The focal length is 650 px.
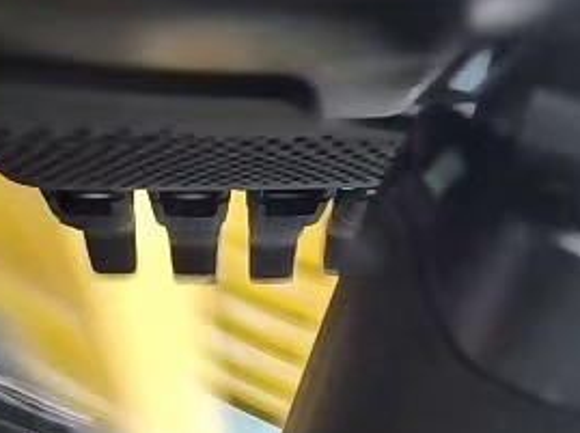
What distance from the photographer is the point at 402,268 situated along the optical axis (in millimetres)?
57

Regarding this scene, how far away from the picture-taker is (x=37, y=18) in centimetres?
5.1

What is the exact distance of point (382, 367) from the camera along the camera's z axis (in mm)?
57

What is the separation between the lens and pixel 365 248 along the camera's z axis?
0.063 m

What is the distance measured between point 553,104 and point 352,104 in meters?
0.017

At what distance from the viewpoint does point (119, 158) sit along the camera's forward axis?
80 mm

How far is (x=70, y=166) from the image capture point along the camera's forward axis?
0.085 meters

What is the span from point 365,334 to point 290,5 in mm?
29

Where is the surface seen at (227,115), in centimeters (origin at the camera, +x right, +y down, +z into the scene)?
(-0.6, -0.9, 6.2)

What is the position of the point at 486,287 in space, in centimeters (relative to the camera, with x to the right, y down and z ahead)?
(1.5, 0.6, 5.1)

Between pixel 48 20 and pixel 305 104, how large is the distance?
0.022m

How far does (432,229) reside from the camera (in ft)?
0.180

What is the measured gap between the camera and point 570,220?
0.161 feet

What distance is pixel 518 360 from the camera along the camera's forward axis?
0.164 feet

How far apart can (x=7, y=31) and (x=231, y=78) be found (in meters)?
0.018

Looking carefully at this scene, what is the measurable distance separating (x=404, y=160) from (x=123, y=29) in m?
0.027

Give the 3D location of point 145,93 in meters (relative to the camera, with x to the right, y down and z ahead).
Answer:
(-0.013, -0.011, 0.059)
